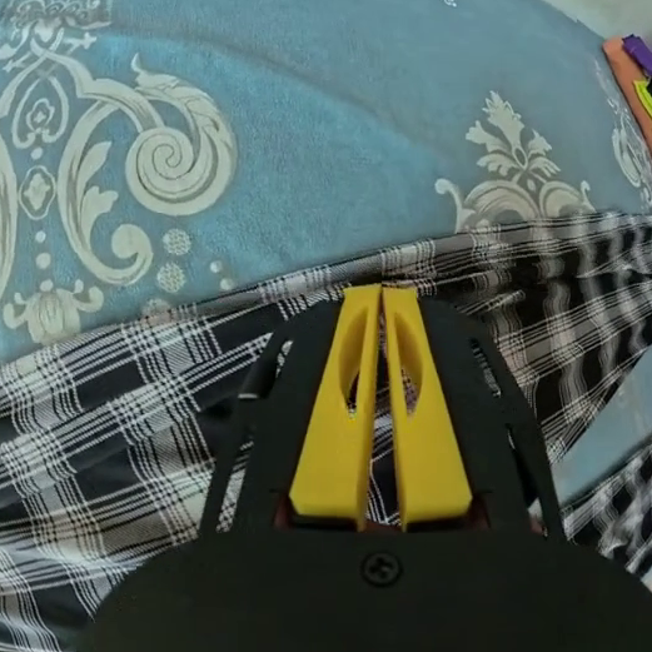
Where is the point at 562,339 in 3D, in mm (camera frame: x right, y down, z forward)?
(222, 16, 284)

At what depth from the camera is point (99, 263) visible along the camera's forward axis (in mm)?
192

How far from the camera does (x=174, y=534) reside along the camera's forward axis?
0.178m

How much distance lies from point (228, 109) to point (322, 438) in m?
0.234

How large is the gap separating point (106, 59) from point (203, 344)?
0.227 metres

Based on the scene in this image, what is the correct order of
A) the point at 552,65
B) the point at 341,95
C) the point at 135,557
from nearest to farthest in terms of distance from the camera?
the point at 135,557
the point at 341,95
the point at 552,65

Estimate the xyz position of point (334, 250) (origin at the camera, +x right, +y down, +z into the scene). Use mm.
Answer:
(5, -50, 231)

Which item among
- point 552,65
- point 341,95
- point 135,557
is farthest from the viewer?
point 552,65

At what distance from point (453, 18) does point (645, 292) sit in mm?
438

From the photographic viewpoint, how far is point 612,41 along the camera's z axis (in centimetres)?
39.8

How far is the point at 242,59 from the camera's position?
8.59 inches

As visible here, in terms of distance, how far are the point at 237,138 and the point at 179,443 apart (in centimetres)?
19.5

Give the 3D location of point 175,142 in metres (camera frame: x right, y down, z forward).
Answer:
(-0.104, -0.119, 0.206)

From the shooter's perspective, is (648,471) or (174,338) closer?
(174,338)

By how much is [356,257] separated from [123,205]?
156mm

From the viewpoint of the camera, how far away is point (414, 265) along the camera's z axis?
24.5 centimetres

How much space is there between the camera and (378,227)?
240 mm

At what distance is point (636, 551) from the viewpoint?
29.5cm

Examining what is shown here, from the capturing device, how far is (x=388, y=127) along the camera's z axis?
249 mm

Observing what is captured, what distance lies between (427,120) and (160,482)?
0.330 m

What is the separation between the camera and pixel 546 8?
0.373 meters

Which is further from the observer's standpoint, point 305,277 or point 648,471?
point 648,471

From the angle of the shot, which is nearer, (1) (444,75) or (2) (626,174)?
(1) (444,75)
